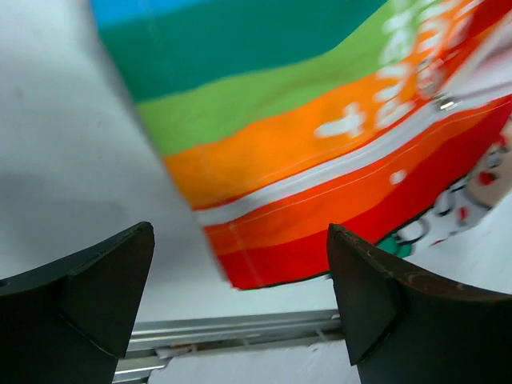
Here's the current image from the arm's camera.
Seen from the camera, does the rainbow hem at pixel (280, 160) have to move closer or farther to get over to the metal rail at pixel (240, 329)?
farther

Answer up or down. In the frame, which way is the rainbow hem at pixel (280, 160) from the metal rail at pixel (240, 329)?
up

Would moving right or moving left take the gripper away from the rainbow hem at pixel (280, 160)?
left

